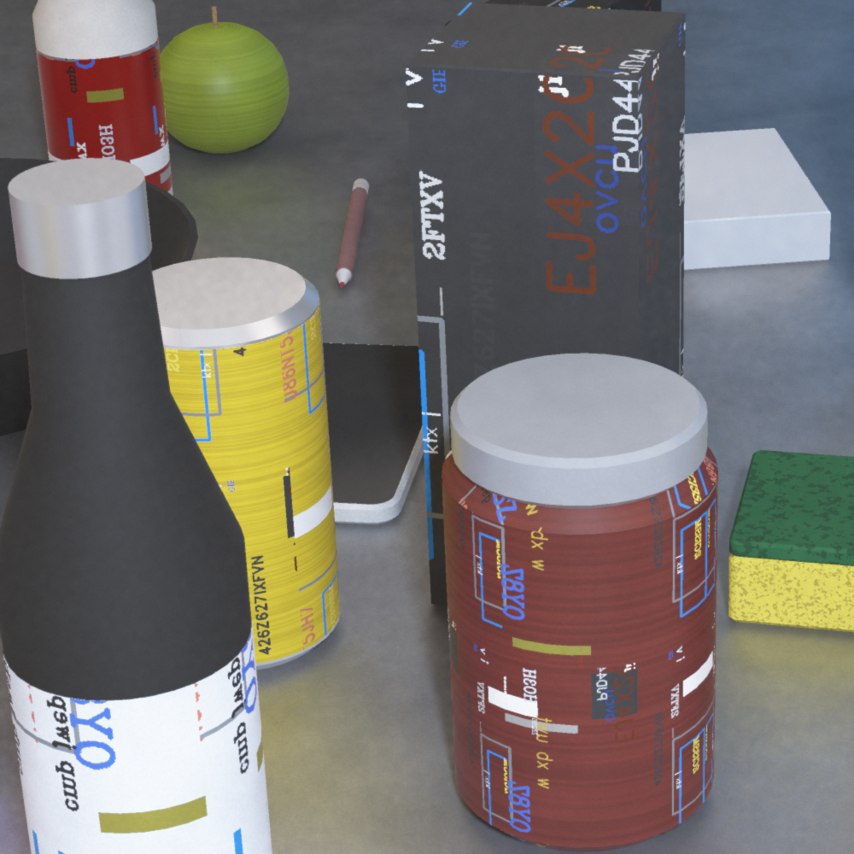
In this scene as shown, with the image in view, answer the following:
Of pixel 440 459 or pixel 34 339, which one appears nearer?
pixel 34 339

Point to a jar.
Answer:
[582,599]

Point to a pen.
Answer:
(352, 231)

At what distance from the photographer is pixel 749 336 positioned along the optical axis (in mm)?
995

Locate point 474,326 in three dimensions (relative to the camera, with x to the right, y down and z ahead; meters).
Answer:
(0.015, -0.032, 0.755)

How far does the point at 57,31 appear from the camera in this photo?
3.562 ft

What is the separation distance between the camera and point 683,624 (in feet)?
2.135

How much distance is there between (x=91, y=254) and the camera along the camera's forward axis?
1.691ft

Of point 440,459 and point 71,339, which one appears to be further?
point 440,459

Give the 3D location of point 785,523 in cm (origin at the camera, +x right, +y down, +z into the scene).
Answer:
(11.8, 3.2, 78.3)

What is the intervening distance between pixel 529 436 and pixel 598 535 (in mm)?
33

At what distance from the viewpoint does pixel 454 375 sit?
765 millimetres

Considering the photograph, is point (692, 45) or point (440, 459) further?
point (692, 45)

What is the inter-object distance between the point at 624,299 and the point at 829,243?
13.79 inches

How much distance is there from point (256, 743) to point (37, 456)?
9.5 cm

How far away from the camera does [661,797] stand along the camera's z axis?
0.670 meters

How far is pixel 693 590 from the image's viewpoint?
650 millimetres

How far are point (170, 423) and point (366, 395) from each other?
39.8 centimetres

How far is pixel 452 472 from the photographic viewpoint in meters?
0.656
